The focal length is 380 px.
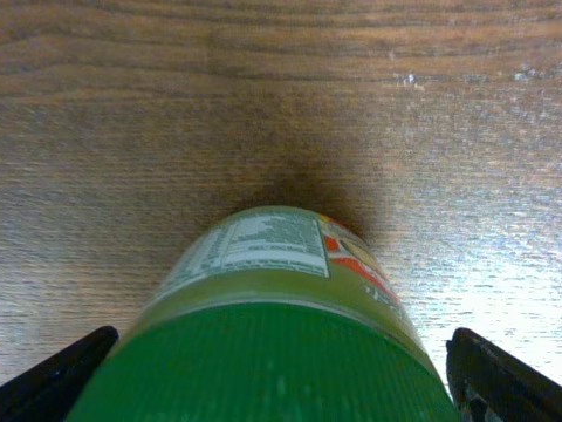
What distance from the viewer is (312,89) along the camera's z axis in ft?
0.345

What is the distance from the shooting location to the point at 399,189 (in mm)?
112

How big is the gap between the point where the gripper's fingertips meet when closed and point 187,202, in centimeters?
5.1

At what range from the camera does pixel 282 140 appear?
0.358ft

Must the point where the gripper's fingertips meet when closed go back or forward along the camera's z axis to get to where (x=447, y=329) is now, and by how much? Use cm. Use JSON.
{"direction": "forward", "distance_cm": 2.9}

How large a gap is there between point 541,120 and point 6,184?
6.25 inches

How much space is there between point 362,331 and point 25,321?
4.68 inches

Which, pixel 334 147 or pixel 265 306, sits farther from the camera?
pixel 334 147

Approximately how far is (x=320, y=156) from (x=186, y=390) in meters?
0.073

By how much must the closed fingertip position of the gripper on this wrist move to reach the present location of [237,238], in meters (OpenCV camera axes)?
(-0.011, -0.028, 0.003)

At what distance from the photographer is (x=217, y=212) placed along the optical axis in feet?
0.379

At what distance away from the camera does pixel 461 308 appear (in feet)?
0.398

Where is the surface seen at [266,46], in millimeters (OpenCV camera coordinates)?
(-4, -45, 103)

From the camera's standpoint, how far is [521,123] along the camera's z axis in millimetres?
106

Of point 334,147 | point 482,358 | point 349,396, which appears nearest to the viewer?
point 349,396

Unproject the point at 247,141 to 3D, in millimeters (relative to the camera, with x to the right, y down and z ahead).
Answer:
(-10, -20, 110)

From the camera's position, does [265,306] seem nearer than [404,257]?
Yes

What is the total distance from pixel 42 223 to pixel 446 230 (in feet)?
0.411

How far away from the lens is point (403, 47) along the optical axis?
102mm

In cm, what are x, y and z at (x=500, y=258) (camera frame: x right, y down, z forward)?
(6.7, 1.5, 11.6)

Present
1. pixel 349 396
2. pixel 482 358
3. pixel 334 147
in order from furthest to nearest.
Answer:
pixel 334 147 > pixel 482 358 > pixel 349 396

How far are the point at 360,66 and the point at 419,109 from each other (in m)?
0.021

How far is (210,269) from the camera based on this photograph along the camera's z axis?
8.5cm

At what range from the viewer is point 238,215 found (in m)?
0.111

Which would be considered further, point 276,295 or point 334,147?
point 334,147

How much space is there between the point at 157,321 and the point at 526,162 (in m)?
0.107

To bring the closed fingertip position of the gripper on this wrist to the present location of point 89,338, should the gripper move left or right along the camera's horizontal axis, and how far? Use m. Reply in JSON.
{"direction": "left", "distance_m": 0.043}
